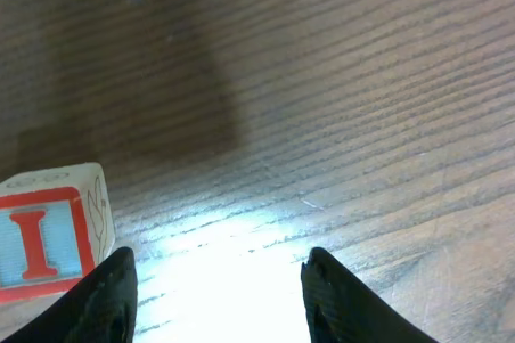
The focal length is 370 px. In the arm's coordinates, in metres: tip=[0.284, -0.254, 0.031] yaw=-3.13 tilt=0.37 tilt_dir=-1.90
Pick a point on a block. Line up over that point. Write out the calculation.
Block: pixel (40, 218)
Going straight down, the gripper lands at: (199, 218)
Gap right in the image ≈ -0.045 m
Gap up in the image ≈ 0.012 m
Image right, in the arm's axes = (cos(yaw), sin(yaw)) = (cos(-3.13), sin(-3.13)) = (-1.000, -0.012)
Image up, in the arm's axes = (-sin(yaw), cos(yaw)) = (0.012, -1.000)
Move = gap right * image right + gap up * image up = -0.045 * (-1.000, -0.012) + 0.012 * (0.012, -1.000) = (0.045, -0.011) m
Goal = tip + move = (0.284, -0.254) + (0.045, -0.011) = (0.329, -0.265) m
Length of the move = sqrt(0.045^2 + (-0.011)^2) = 0.046 m
Lined up before moving (within 0.02 m)? 0.046 >= 0.02, so no
